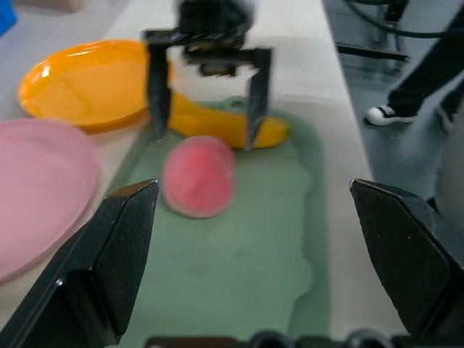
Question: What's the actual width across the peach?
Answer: About 0.06 m

